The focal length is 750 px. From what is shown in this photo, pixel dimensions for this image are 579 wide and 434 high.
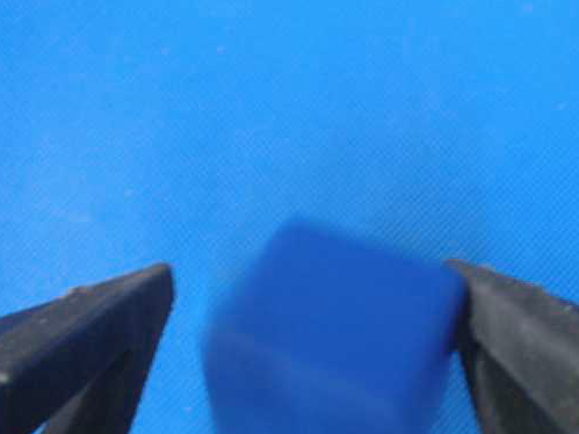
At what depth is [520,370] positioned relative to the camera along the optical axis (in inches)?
4.37

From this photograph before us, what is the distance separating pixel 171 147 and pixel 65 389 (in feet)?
0.34

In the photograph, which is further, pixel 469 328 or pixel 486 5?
pixel 486 5

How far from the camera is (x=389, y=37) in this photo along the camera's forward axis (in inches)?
8.06

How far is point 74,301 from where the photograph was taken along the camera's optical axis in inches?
4.85

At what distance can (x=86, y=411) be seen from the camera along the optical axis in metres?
0.12

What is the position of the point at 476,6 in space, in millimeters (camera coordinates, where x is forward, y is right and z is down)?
(207, 51, -57)

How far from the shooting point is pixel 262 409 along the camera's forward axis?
0.449 ft

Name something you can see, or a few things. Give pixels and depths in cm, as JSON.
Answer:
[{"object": "blue block", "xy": [333, 356], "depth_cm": 12.6}]

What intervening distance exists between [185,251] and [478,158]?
3.12 inches

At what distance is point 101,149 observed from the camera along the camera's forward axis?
198 mm

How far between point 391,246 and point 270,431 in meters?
0.07

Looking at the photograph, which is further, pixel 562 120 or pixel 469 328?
pixel 562 120

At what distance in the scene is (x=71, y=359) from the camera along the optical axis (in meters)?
0.11

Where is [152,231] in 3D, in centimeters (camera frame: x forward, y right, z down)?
(19.2, -3.5, 0.4)

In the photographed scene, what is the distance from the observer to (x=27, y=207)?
0.19 metres

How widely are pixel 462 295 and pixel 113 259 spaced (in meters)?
0.09
